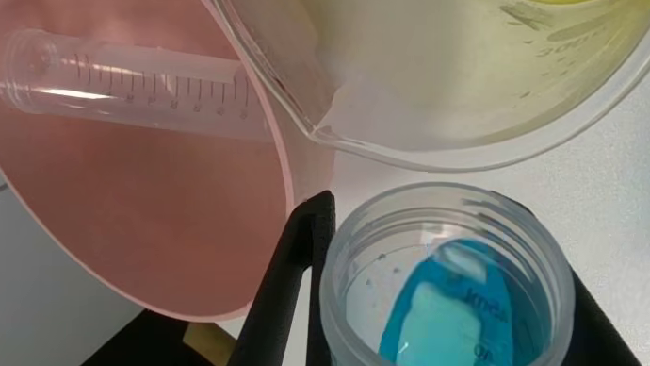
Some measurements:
the spot at (327, 152) distance to camera:
201 mm.
camera-to-spot at (161, 302) distance:
239 mm.
range to the pink round bowl at pixel (142, 230):
265 mm.
closer: the spot at (111, 126) or the spot at (611, 24):
The spot at (611, 24).
